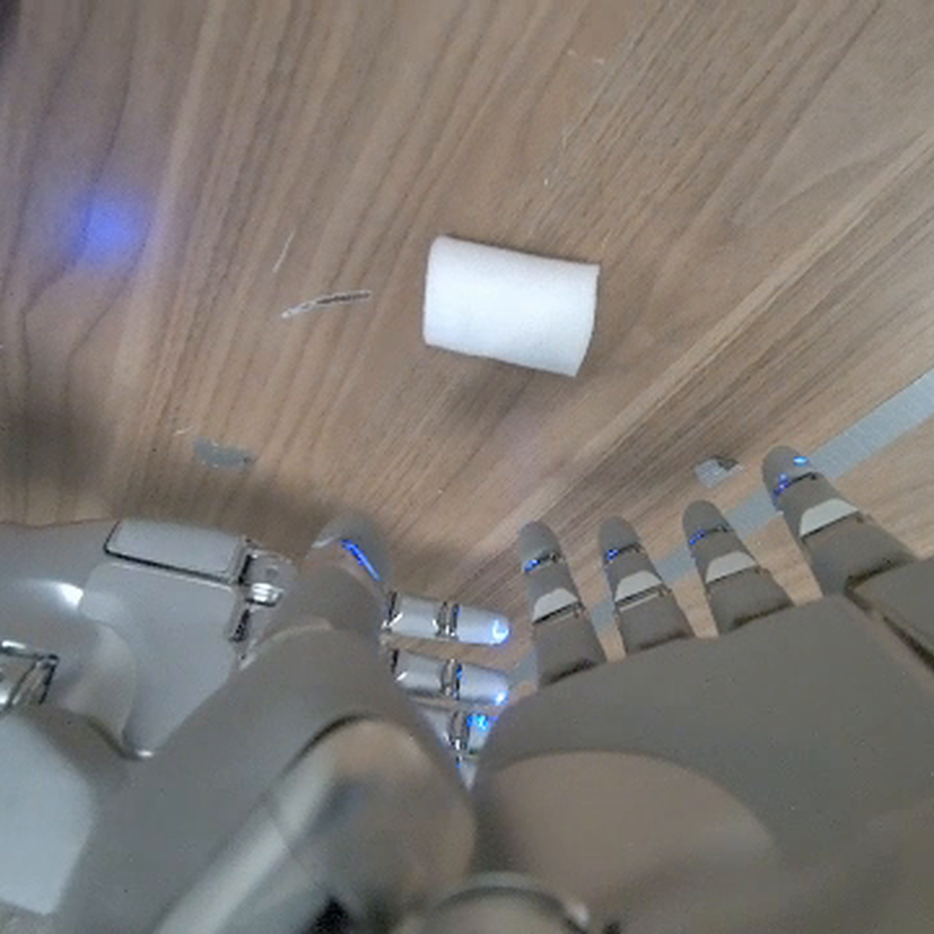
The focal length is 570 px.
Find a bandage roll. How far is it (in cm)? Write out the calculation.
Position in the image: (512, 307)
Edges: (424, 291), (595, 323)
Apparent size = √((595 - 424)² + (323 - 291)²) = 174 px
Real size ≈ 5.4 cm
Depth = focal length · real size / apparent size = 570 · 5.4 / 174 = 17.7 cm
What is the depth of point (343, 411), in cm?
24.8
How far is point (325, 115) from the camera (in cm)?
17.4
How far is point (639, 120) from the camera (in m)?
0.168
